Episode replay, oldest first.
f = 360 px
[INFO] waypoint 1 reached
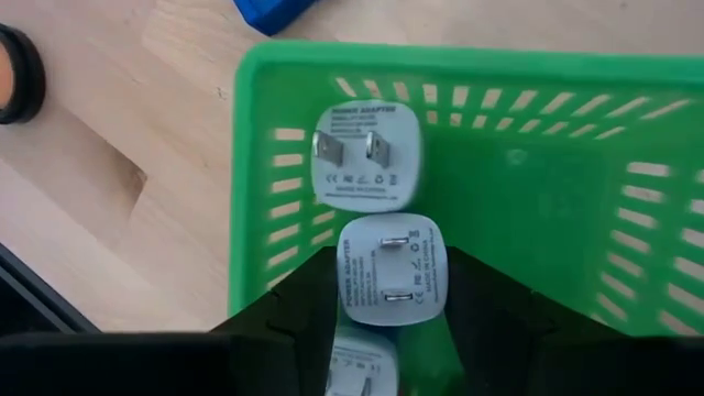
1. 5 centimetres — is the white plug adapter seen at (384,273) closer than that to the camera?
no
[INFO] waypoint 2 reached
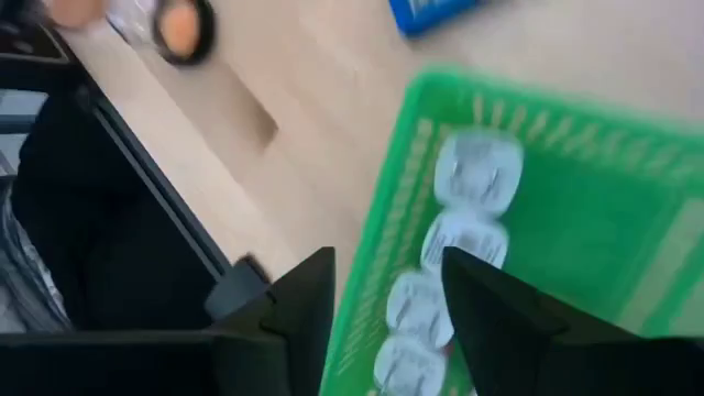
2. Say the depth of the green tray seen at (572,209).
14.8 centimetres from the camera.
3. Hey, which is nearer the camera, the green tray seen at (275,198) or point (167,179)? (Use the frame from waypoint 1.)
The green tray seen at (275,198) is closer to the camera.
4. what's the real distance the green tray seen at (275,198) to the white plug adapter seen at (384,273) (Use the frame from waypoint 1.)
That's roughly 3.5 centimetres.
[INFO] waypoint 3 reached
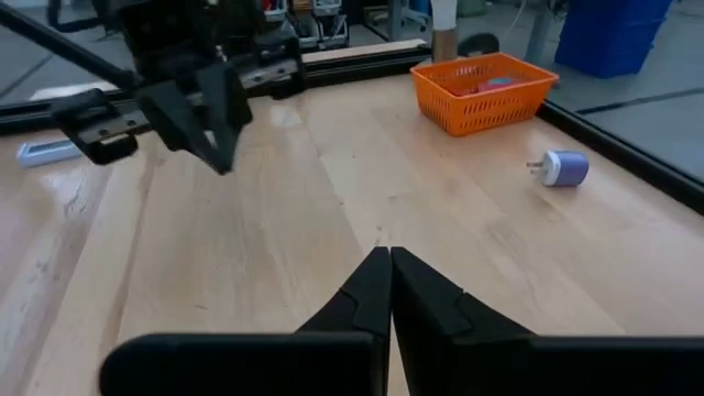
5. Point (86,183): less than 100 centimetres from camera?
yes
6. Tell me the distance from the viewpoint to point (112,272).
Maybe 29.3 centimetres.
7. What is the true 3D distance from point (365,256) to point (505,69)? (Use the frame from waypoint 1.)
5.4 centimetres or so.
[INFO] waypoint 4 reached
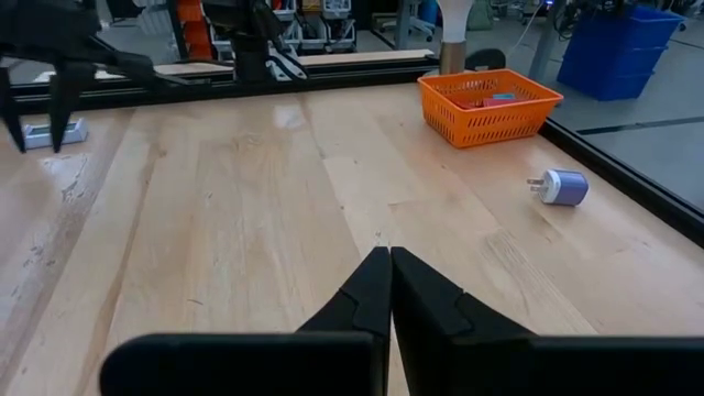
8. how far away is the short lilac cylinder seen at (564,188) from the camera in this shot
It's 34.7 centimetres away.
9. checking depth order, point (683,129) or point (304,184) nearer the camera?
The closer one is point (304,184).
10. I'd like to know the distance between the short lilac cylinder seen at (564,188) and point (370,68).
It's about 40.9 centimetres.
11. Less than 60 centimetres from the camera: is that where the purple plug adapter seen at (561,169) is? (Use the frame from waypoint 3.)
yes
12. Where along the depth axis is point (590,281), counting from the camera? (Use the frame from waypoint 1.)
That's 12.0 centimetres.
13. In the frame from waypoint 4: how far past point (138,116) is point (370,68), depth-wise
The gap is 13.7 centimetres.
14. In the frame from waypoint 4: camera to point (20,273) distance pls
27.8 centimetres or so.
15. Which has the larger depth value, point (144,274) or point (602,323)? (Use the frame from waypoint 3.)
point (144,274)
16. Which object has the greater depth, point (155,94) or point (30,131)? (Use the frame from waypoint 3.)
Probably point (30,131).
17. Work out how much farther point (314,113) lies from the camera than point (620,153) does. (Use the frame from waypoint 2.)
About 5.3 centimetres further away.
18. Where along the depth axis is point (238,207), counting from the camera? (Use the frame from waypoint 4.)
I'd say 34.9 centimetres.
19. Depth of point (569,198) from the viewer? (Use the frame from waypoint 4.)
35.2 centimetres.
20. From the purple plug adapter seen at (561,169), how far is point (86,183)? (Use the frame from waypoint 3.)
50.5 centimetres or so.
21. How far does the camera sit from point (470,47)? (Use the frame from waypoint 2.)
I'd say 15.4 centimetres.
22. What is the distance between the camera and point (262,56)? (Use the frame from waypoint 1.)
Estimated at 7.8 centimetres.
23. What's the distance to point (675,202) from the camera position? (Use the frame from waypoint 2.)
That's 13.4 centimetres.
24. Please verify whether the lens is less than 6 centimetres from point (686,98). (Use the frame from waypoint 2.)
no
